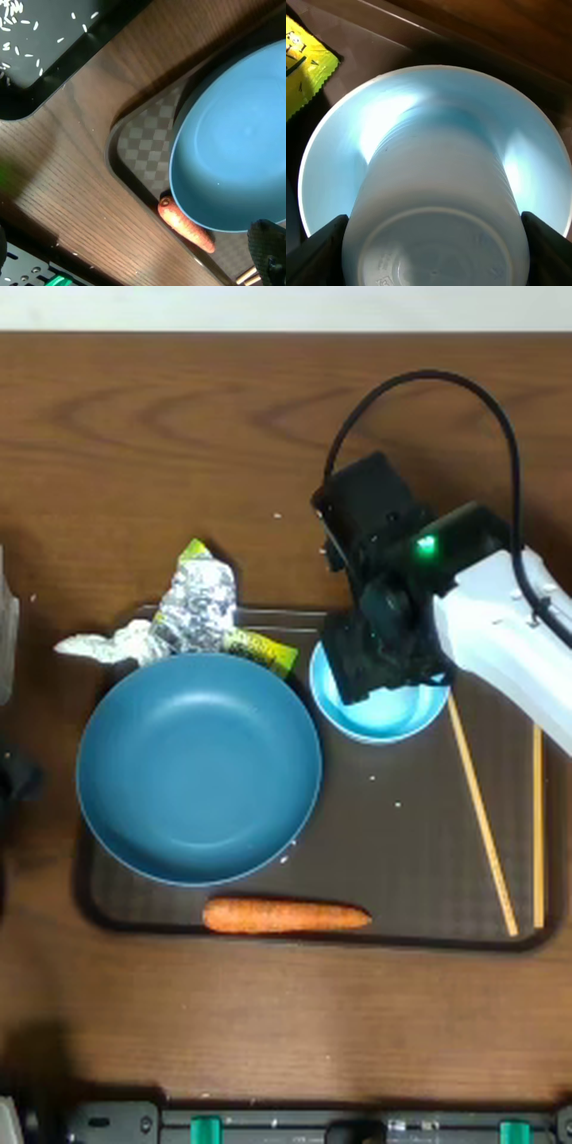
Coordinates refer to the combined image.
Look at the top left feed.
hand lateral shift for the big bowl located at x=266, y=136: 155 millimeters to the right
the big bowl located at x=266, y=136 camera range: 279 millimeters
